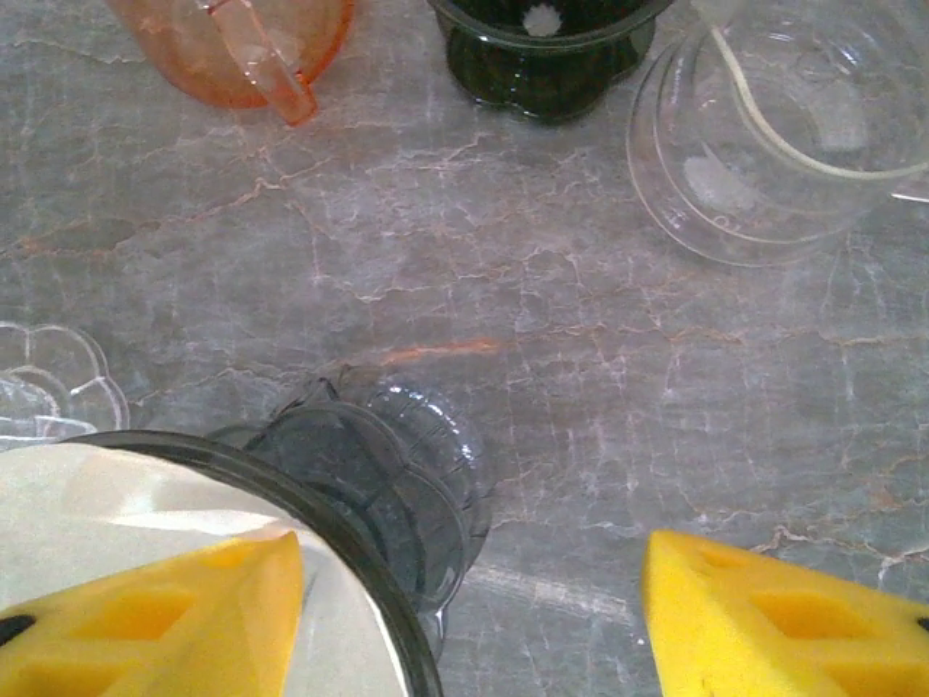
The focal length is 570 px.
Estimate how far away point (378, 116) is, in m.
0.266
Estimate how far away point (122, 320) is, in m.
0.278
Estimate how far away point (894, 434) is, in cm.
24.9
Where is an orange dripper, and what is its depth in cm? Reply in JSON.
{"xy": [240, 45], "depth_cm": 19.5}
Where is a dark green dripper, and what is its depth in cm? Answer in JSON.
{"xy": [540, 45], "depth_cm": 18.4}
